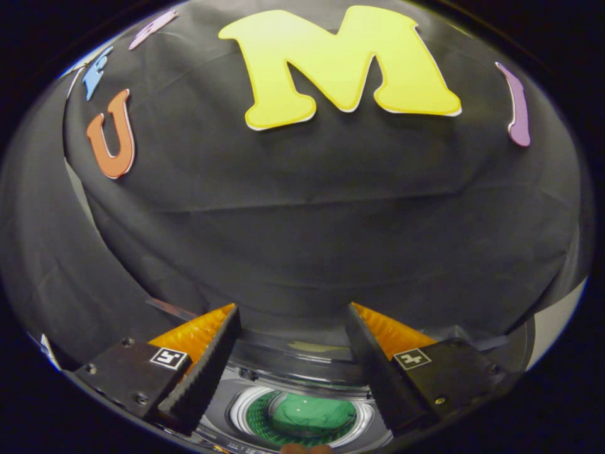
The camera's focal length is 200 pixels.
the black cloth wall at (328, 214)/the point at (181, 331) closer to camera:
the point at (181, 331)
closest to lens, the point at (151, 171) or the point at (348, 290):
the point at (151, 171)
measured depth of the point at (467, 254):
0.413 m
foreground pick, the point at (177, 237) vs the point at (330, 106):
the point at (330, 106)
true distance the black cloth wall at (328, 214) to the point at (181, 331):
0.364 m
